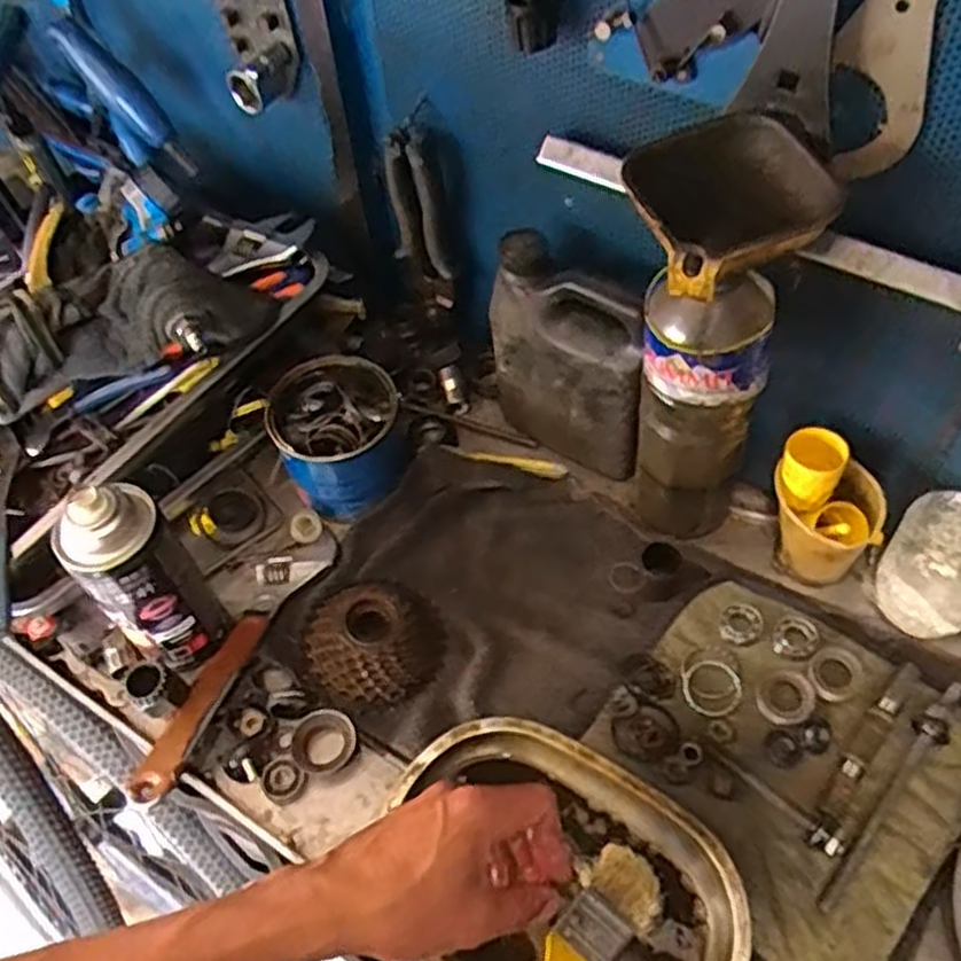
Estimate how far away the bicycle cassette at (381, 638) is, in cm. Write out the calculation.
Edges: (300, 645), (445, 645)
Real size ≈ 10.4 cm
Size in the image = 445 - 300 = 145 px
Focal length ≈ 860 px
Distance = focal length · real size / size in the image = 860 · 10.4 / 145 = 61.7 cm
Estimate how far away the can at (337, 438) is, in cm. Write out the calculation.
Edges: (336, 355), (336, 520)
Real size ≈ 13.2 cm
Size in the image = 520 - 355 = 165 px
Distance = focal length · real size / size in the image = 860 · 13.2 / 165 = 68.8 cm
